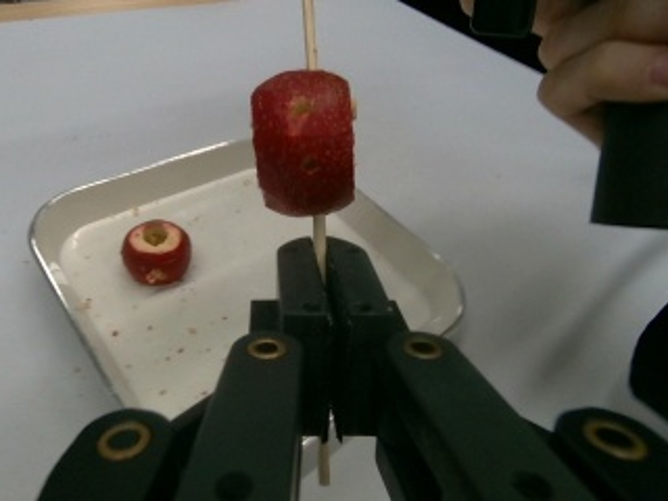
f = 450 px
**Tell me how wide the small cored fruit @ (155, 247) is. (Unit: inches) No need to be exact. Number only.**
1

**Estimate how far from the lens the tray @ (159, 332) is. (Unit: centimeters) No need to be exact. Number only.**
18

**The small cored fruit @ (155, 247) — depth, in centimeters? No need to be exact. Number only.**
19

